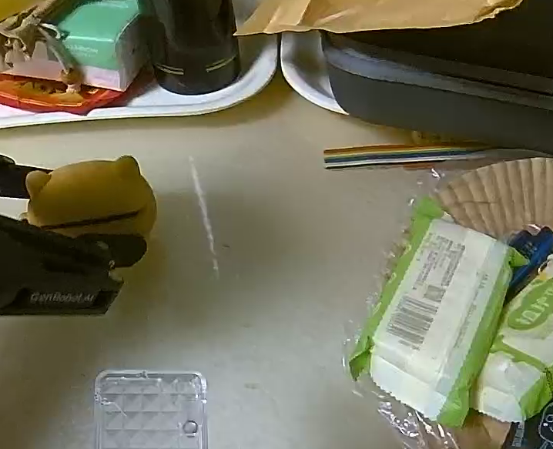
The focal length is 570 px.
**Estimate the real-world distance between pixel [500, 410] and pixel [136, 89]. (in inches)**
12.6

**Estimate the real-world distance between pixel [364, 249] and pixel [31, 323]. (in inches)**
7.5

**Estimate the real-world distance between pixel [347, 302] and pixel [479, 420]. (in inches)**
3.7

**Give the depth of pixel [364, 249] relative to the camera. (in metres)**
0.320

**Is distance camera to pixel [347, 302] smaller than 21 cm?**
No.

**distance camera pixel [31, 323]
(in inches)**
11.5

